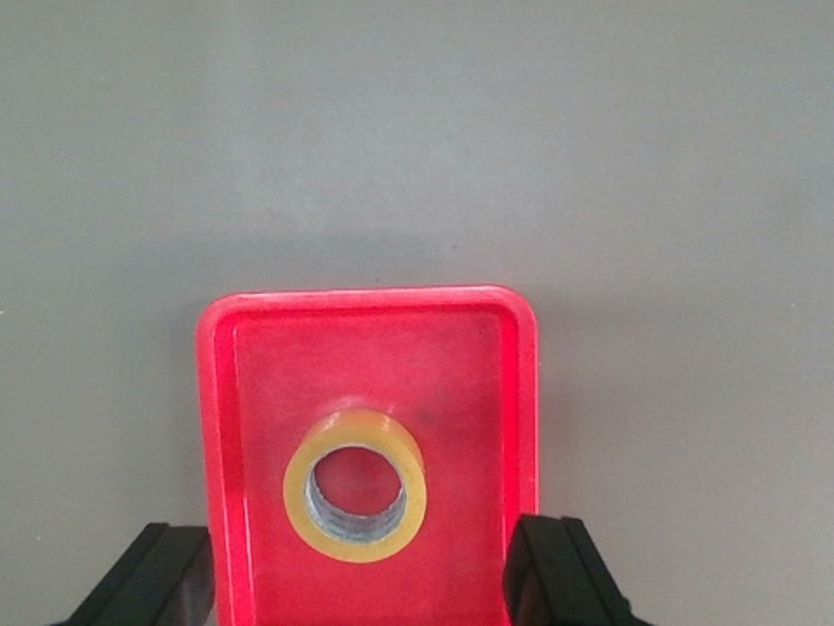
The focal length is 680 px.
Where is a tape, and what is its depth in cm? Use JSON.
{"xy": [296, 492], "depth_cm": 52.0}
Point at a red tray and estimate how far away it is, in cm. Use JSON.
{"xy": [370, 299], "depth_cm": 52.4}
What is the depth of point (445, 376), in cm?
55.2
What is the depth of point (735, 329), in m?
0.546
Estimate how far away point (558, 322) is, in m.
0.547
